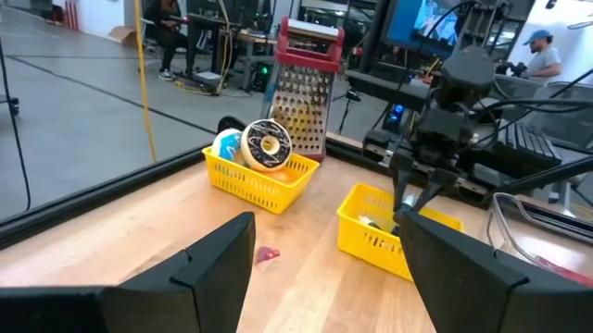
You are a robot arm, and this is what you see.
**Advance the TCP 50 cm along its approach direction: would it remain short of the doughnut at (267, 146)?
Options: No | Yes**
No

**Do I correct left or right to get aligned with the doughnut at (267, 146)?
Options: right | left**
left

